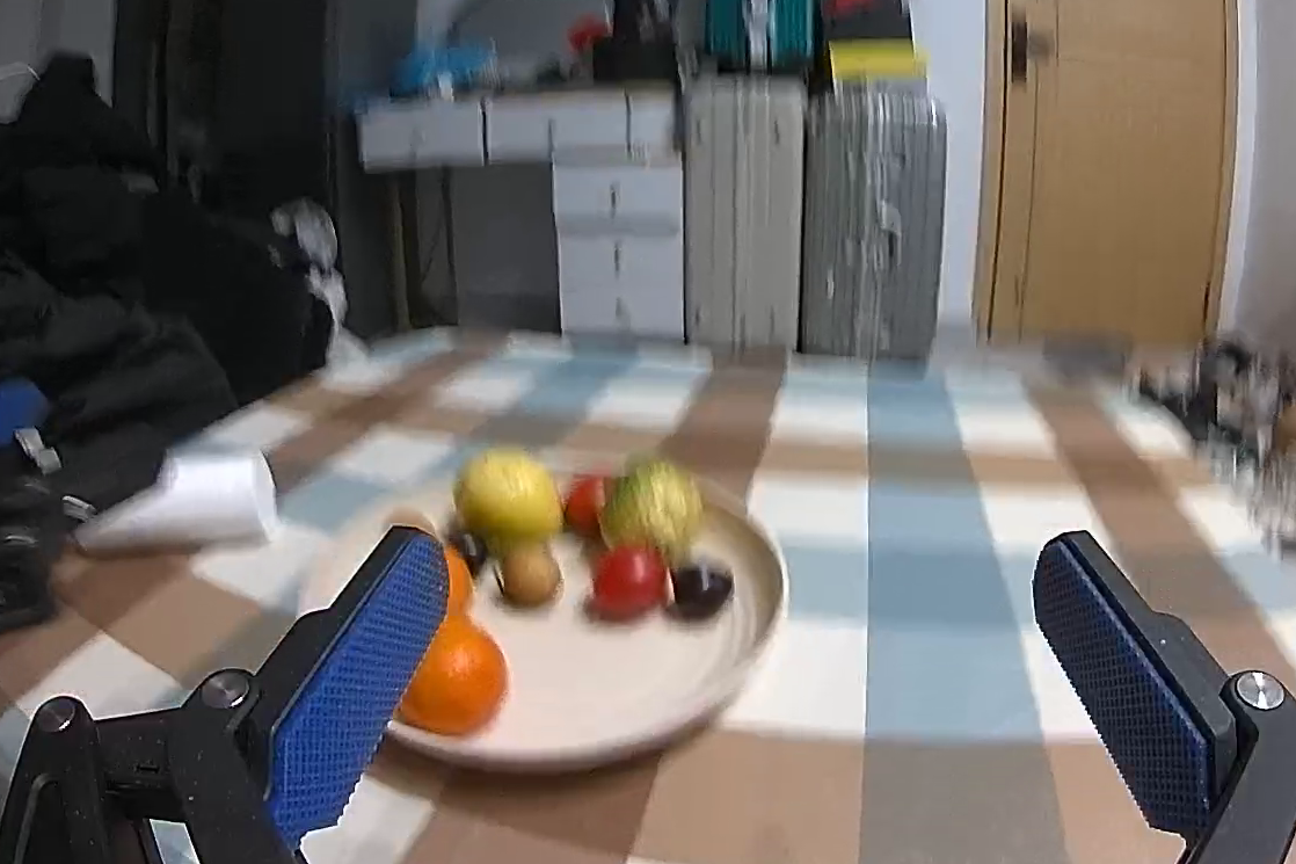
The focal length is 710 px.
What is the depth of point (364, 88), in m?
1.877
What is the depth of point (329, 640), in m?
0.070
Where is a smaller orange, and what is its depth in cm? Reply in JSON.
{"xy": [460, 683], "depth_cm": 19.1}
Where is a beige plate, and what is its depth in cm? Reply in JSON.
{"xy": [595, 694], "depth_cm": 22.3}
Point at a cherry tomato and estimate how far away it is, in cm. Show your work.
Location: (627, 579)
Endpoints: (592, 582), (668, 582)
Size in pixels = 668 − 592 = 76 px
Actual size ≈ 2.9 cm
Distance from the camera = focal length × actual size / size in pixels = 710 × 2.9 / 76 = 27.1 cm
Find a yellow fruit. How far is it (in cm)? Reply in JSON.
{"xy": [505, 494], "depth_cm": 28.9}
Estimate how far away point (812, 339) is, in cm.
196.6
